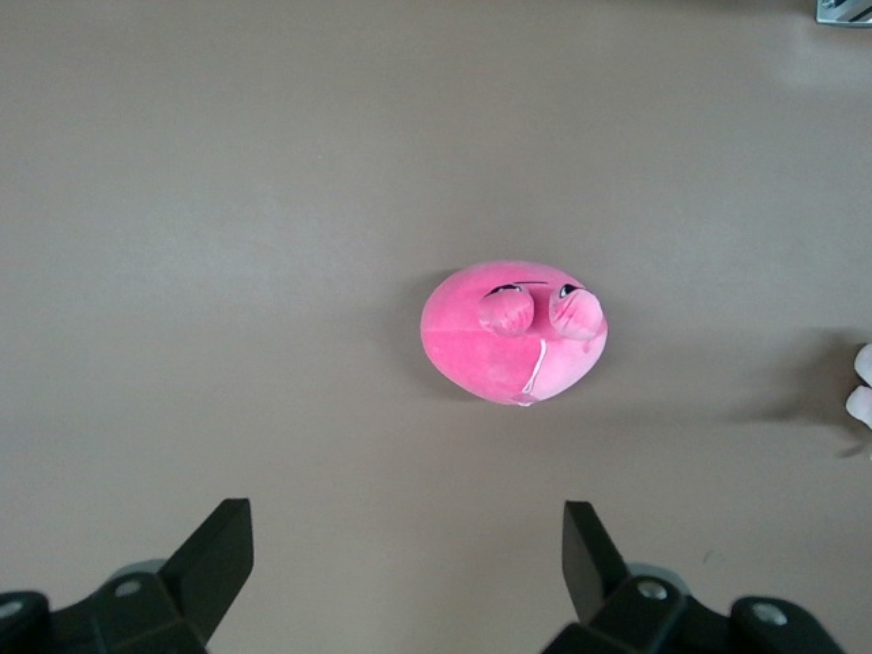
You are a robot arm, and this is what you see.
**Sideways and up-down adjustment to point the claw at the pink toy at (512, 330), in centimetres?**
7.1 cm to the right, then 4.0 cm up

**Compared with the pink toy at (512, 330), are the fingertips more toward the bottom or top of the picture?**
bottom

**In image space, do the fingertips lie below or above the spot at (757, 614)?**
above

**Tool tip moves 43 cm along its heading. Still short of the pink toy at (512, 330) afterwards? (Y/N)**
N

